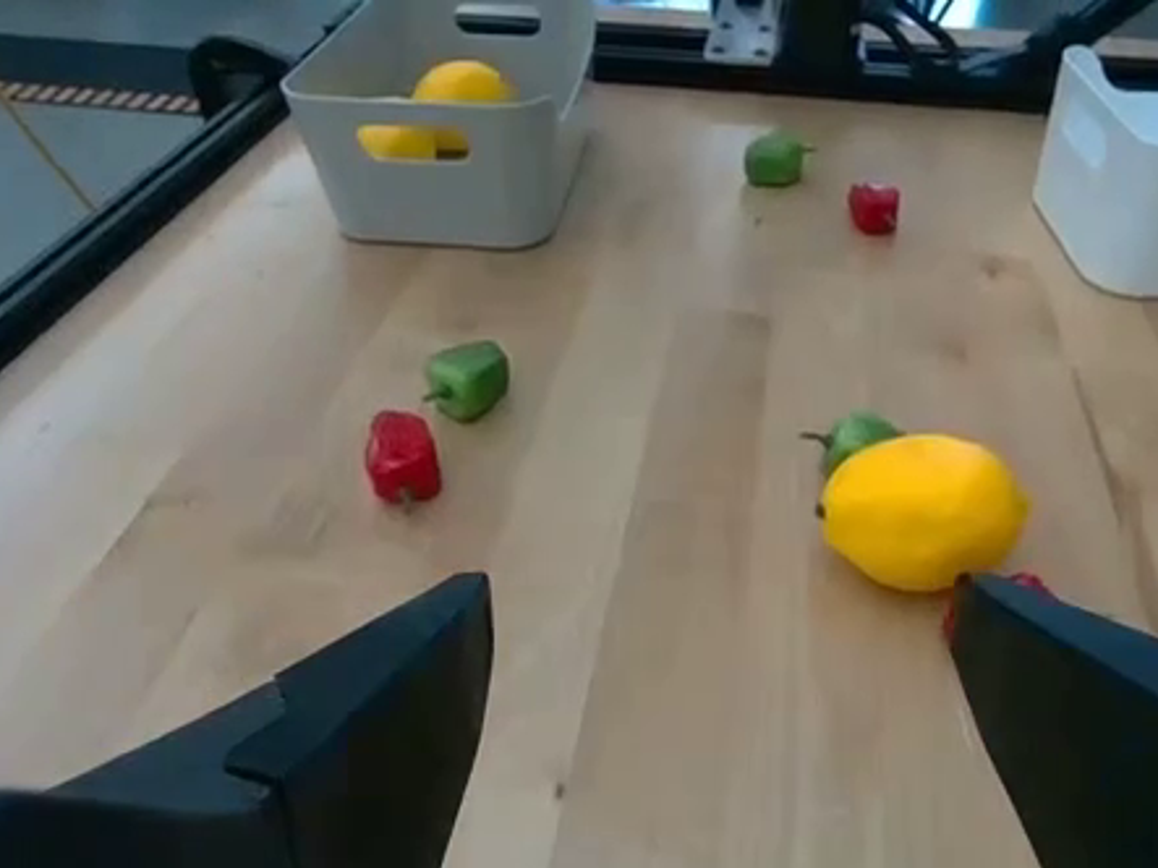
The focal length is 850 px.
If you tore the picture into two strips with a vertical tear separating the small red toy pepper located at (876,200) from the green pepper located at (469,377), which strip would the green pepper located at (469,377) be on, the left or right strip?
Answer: left
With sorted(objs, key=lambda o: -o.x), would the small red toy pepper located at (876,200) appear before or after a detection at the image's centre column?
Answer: before
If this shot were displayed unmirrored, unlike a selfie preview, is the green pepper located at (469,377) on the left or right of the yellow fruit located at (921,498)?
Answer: left
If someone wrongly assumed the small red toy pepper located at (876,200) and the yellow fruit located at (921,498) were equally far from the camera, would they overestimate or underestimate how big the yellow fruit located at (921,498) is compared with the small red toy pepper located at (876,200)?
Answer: overestimate
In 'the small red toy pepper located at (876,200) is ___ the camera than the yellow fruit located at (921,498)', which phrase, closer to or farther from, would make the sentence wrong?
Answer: closer to
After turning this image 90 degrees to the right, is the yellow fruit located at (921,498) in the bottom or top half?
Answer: bottom
